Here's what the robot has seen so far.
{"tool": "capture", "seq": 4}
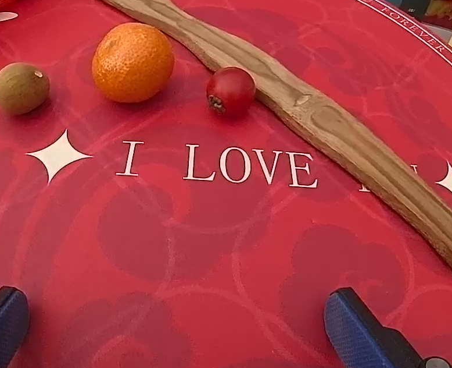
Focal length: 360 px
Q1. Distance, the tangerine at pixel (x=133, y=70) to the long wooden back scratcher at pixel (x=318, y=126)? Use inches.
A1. 3.2

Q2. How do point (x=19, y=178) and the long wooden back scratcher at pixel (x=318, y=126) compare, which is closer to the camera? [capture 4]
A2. point (x=19, y=178)

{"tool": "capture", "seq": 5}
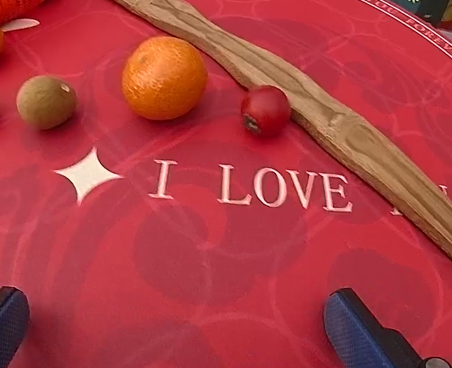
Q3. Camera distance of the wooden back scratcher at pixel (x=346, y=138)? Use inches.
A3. 5.9

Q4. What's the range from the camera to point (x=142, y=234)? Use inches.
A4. 4.9

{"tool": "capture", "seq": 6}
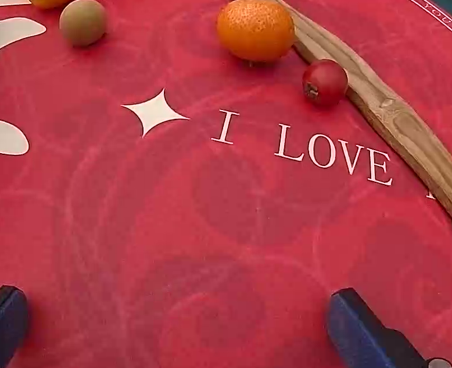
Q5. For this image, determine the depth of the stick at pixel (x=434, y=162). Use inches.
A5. 5.8

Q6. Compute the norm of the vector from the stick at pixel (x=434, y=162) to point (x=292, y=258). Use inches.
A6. 3.3

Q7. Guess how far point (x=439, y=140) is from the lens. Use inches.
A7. 6.1

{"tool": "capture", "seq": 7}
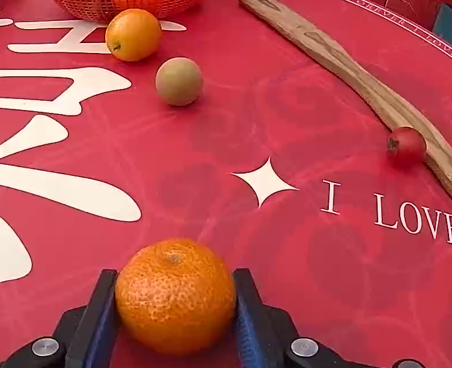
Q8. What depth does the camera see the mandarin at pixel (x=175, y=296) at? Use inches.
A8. 3.6

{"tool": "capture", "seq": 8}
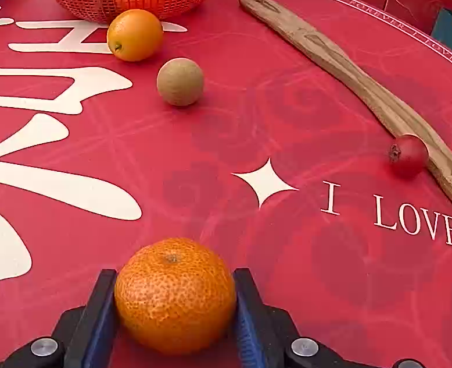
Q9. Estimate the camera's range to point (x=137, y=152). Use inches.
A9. 6.5

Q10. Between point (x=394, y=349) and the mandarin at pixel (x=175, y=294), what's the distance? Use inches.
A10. 3.6

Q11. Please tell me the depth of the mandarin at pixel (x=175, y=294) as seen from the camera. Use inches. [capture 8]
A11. 3.6

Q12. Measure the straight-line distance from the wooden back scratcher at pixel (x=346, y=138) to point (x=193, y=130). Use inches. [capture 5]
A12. 2.7

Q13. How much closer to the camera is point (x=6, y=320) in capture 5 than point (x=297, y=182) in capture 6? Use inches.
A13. 2.2

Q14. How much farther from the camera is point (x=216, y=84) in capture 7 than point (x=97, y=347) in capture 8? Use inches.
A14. 5.0

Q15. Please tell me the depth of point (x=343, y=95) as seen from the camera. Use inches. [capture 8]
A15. 8.4

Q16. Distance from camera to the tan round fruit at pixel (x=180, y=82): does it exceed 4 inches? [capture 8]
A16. Yes

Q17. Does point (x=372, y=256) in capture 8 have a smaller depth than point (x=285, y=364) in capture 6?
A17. No

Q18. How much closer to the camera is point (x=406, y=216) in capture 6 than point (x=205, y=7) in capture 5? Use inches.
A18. 3.3

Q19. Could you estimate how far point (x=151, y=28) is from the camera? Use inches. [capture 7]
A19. 7.7

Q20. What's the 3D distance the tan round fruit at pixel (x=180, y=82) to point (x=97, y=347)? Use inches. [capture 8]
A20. 5.2

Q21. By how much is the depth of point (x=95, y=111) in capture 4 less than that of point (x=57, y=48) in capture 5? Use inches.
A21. 1.3

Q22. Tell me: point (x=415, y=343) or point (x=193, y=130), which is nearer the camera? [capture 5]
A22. point (x=415, y=343)

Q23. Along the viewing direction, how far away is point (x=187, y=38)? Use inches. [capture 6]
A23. 7.1

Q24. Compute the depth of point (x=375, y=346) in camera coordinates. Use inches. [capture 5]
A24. 3.1

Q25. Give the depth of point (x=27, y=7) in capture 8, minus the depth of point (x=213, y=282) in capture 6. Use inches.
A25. 6.0

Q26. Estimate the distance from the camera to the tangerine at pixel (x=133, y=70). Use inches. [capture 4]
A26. 5.4

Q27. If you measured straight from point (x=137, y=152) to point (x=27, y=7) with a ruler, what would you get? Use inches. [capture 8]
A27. 9.0

